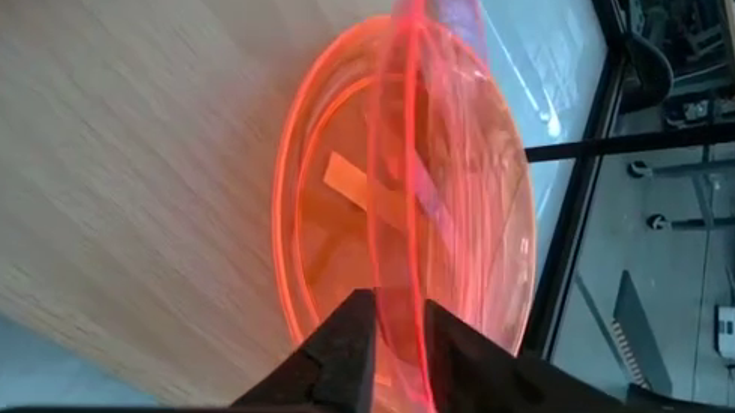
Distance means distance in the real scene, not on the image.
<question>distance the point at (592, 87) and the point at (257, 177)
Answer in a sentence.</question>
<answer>Going straight from the point at (592, 87) to the point at (257, 177) covers 44.5cm.</answer>
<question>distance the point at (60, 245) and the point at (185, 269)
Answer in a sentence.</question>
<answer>Going straight from the point at (60, 245) to the point at (185, 269) covers 3.0cm.</answer>
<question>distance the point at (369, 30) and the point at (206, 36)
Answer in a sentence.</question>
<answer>Going straight from the point at (369, 30) to the point at (206, 36) covers 5.7cm.</answer>
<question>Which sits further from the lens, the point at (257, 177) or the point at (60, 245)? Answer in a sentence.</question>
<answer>Out of the point at (60, 245) and the point at (257, 177), the one further from the camera is the point at (257, 177).</answer>
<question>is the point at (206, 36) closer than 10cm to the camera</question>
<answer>no</answer>
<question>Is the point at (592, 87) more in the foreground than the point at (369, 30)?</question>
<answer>no</answer>
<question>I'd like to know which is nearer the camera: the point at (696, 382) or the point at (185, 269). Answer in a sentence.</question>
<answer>Between the point at (696, 382) and the point at (185, 269), the one that comes first in depth is the point at (185, 269).</answer>
